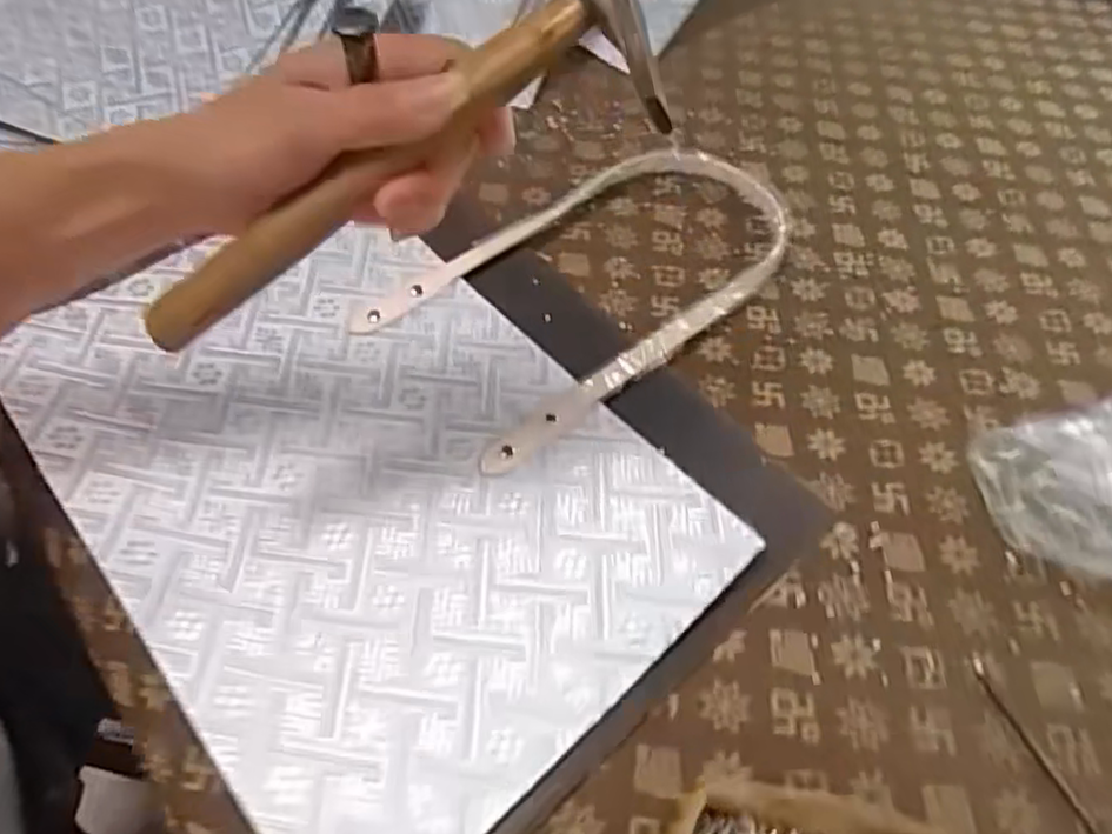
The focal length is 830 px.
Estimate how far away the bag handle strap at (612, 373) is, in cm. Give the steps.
Edge pixels: (350, 329), (786, 212)
True size ≈ 31.2 cm
Size in pixels = √((786 − 350)² + (329 − 212)²) = 451 px
Depth = focal length × true size ÷ size in pixels = 830 × 31.2 ÷ 451 = 57.4 cm
